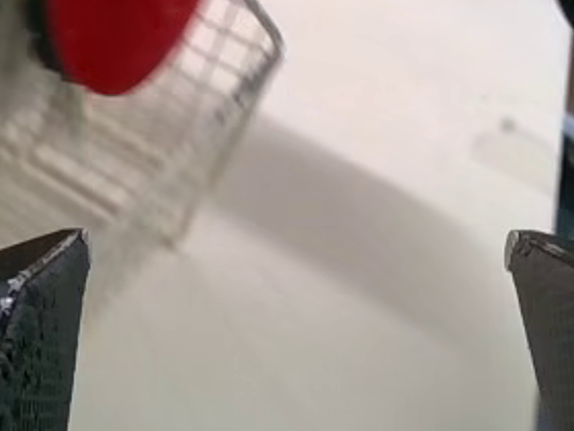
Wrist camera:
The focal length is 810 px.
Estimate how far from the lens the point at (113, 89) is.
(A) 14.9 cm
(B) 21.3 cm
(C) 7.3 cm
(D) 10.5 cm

(B)

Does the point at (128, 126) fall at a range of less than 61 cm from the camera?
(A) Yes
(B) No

(A)

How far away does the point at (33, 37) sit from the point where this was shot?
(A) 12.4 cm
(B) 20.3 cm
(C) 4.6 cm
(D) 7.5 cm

(B)

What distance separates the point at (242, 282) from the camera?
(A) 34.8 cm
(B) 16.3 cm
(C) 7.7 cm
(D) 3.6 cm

(A)

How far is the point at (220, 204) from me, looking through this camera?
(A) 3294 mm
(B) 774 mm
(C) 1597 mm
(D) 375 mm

(D)

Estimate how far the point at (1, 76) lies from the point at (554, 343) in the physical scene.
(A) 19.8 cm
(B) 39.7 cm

(A)

